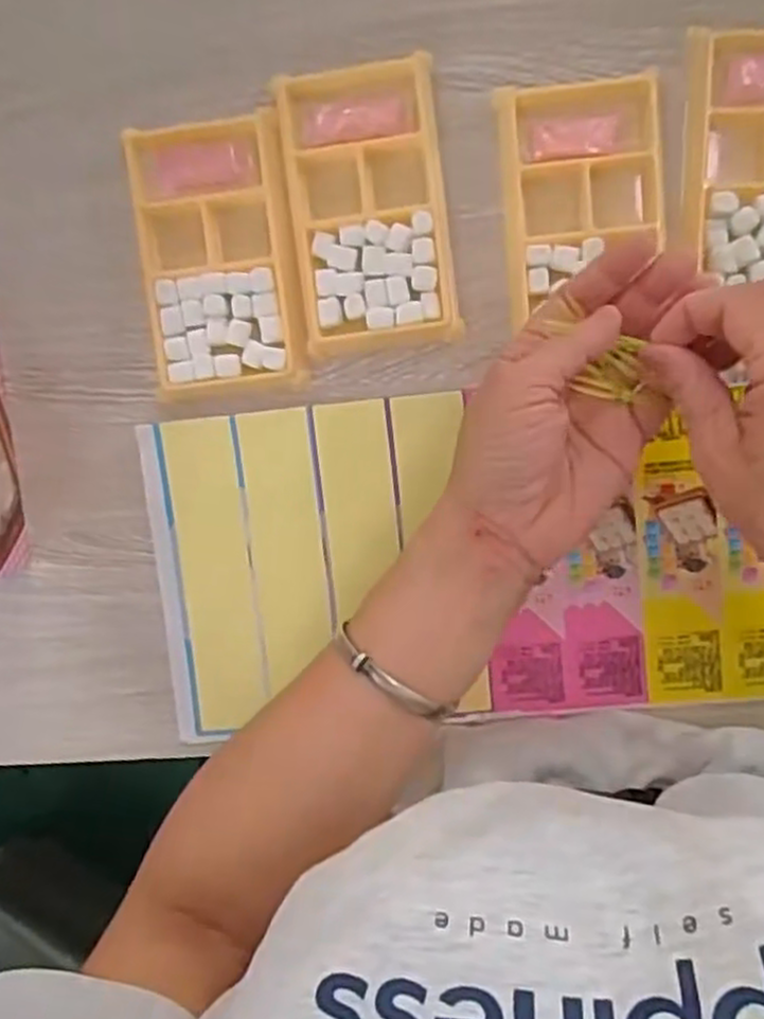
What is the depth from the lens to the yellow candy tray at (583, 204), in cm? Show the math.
Opposite edges: (519, 87), (519, 325)
True span across the line of sight ≈ 11.6 cm
Apparent span = 325 − 87 = 238 px
Focal length ≈ 790 px
Depth = focal length × true span ÷ apparent span = 790 × 11.6 ÷ 238 = 38.5 cm
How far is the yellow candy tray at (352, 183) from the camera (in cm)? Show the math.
Opposite edges: (354, 65), (395, 345)
True span across the line of sight ≈ 14.0 cm
Apparent span = √((395 − 354)² + (345 − 65)²) = 283 px
Depth = focal length × true span ÷ apparent span = 790 × 14.0 ÷ 283 = 39.1 cm
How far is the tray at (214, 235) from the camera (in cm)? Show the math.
Opposite edges: (197, 122), (238, 390)
True span across the line of sight ≈ 13.7 cm
Apparent span = √((238 − 197)² + (390 − 122)²) = 271 px
Depth = focal length × true span ÷ apparent span = 790 × 13.7 ÷ 271 = 39.9 cm
